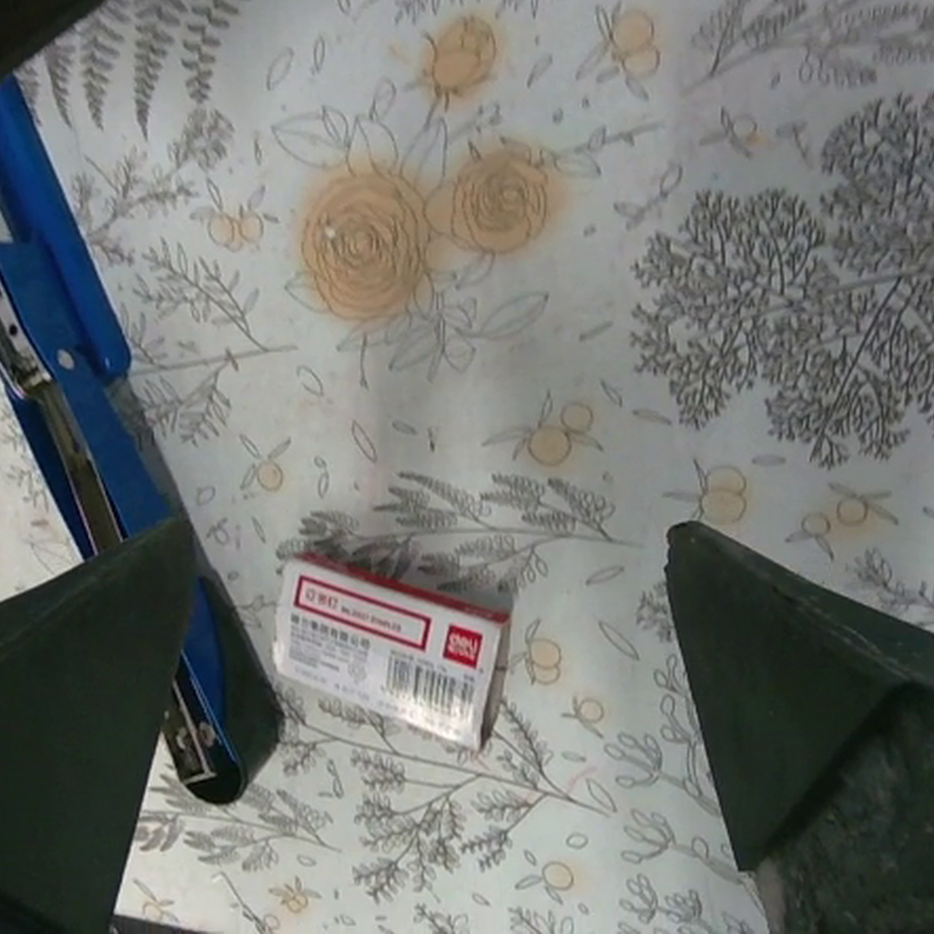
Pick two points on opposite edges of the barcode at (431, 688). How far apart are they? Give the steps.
True size ~ 2.5 cm
Opposite edges: (388, 672), (471, 703)
Size in the image = sqrt((471 - 388)**2 + (703 - 672)**2) = 89 px
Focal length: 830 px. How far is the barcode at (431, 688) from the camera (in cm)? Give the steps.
Depth = focal length * true size / size in the image = 830 * 2.5 / 89 = 23.3 cm
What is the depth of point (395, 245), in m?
0.234
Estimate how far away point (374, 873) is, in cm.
26.7
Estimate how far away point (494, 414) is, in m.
0.231
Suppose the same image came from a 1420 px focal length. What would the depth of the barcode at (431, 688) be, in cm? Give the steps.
Depth = focal length * true size / size in the image = 1420 * 2.5 / 89 = 39.9 cm
